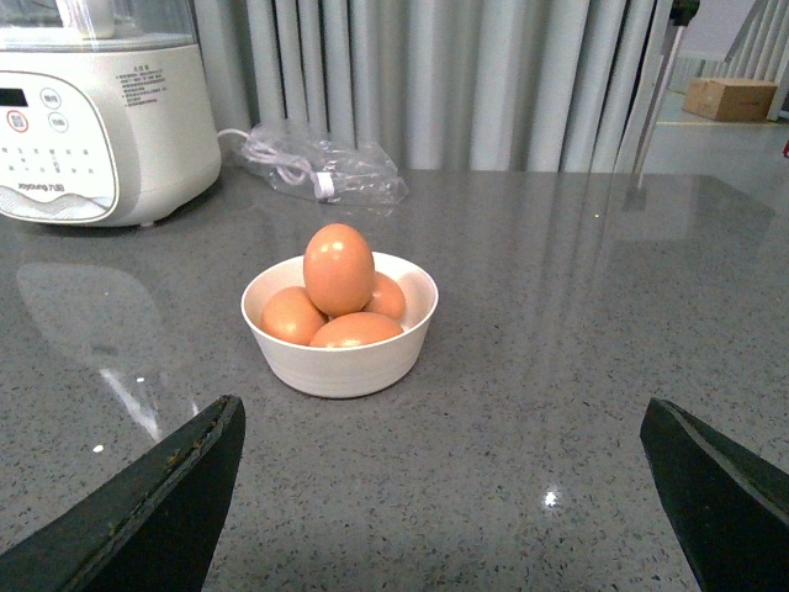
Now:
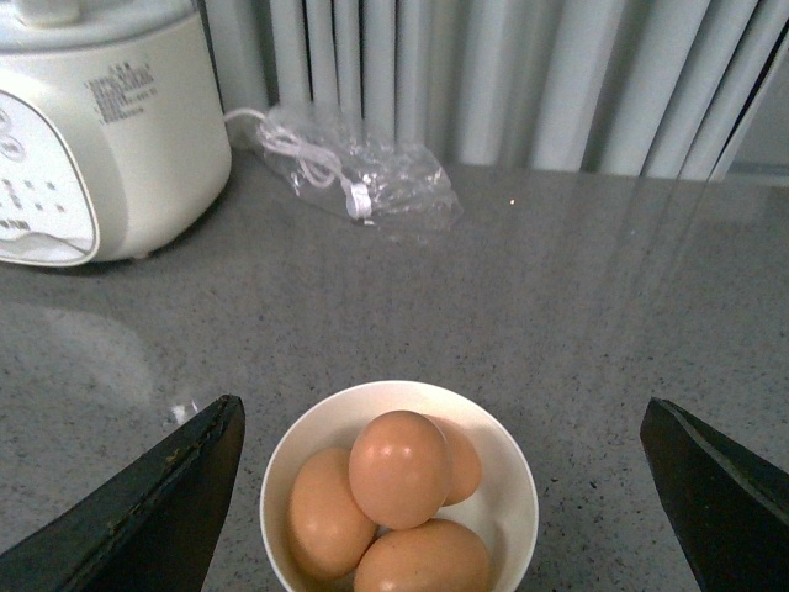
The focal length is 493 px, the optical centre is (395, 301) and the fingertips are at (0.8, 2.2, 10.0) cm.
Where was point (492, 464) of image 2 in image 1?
[414, 297]
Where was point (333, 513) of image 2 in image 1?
[294, 313]
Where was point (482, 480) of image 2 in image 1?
[406, 312]
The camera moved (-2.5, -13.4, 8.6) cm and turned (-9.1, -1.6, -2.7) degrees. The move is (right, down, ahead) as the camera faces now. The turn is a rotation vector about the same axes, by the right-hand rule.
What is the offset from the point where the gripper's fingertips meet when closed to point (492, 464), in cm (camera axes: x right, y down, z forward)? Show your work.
In image 1: (414, 297)
Lens distortion: small
Corrected for the turn = (414, 297) rotated by (9.1, 1.6, 2.7) degrees = (430, 219)
Parallax in y = 219 - 464 = -245 px
Pixels from centre = 219 - 301 = -82 px
Depth = (focal length × move down - pixels from centre × move ahead) / parallax = (493 × (-13.4) - (-82) × 8.6) / (-245) = (-6606.2 - (-705.2)) / (-245) = -5901 / (-245) = 24.1 cm
Right of the camera = (x - centre x) × depth / focal length = (492 - 395) × 24.1 / 493 = 4.7 cm
Down from the camera = (y - centre y) × depth / focal length = (464 - 301) × 24.1 / 493 = 8.0 cm
Offset = (right, down, depth) - fingertips = (4.7, 8.0, 24.1) - (0.8, 2.2, 10.0) = (3.9, 5.8, 14.1) cm
Between the fingers? no
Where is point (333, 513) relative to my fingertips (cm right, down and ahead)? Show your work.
In image 1: (294, 313)
Lens distortion: small
Corrected for the turn = (294, 313) rotated by (9.1, 1.6, 2.7) degrees = (309, 230)
Parallax in y = 230 - 513 = -283 px
Pixels from centre = 230 - 301 = -71 px
Depth = (focal length × move down - pixels from centre × move ahead) / parallax = (493 × (-13.4) - (-71) × 8.6) / (-283) = (-6606.2 - (-610.6)) / (-283) = -5995.6 / (-283) = 21.2 cm
Right of the camera = (x - centre x) × depth / focal length = (333 - 395) × 21.2 / 493 = -2.7 cm
Down from the camera = (y - centre y) × depth / focal length = (513 - 301) × 21.2 / 493 = 9.1 cm
Offset = (right, down, depth) - fingertips = (-2.7, 9.1, 21.2) - (0.8, 2.2, 10.0) = (-3.5, 6.9, 11.2) cm
Between the fingers? no
